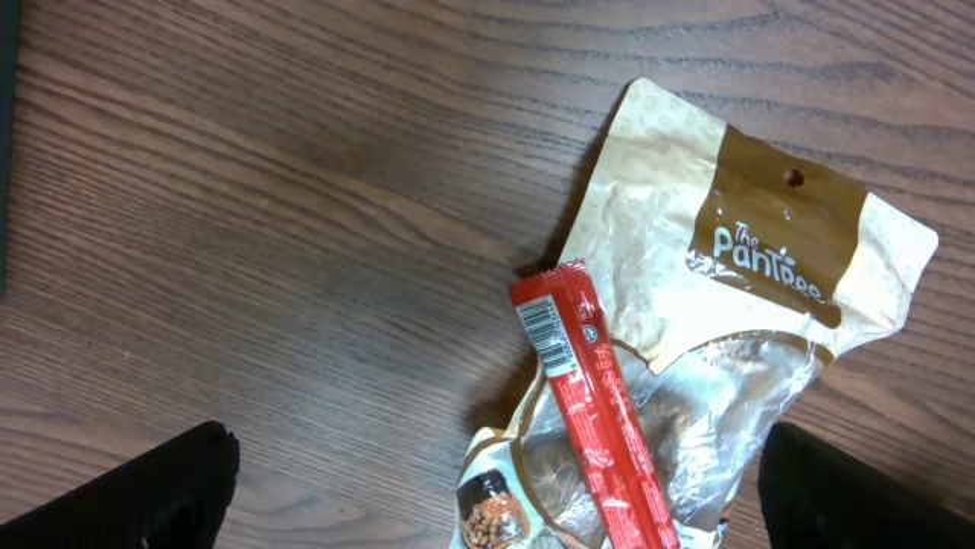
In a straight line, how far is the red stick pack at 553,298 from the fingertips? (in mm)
Roughly 112mm
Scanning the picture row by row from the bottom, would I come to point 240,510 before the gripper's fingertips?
Yes
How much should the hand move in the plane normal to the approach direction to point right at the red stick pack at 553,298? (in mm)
Right by 27mm; down by 24mm
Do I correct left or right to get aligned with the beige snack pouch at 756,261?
Right
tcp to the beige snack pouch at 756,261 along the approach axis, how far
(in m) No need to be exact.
Roughly 0.11m
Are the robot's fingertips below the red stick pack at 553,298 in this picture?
Yes
